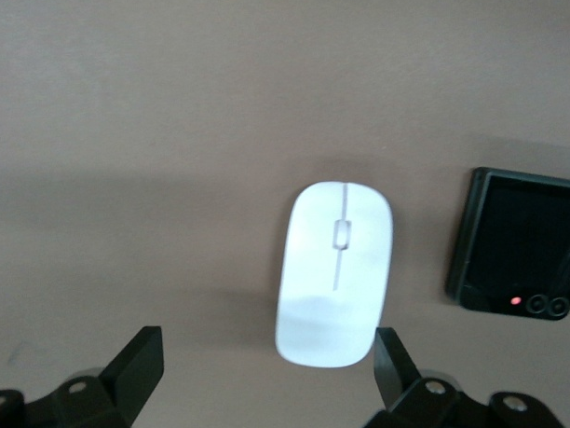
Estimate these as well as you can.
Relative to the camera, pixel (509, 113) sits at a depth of 201 mm.
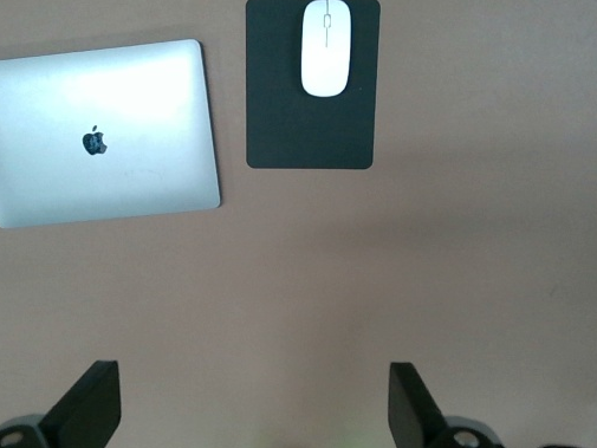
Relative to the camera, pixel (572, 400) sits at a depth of 704 mm.
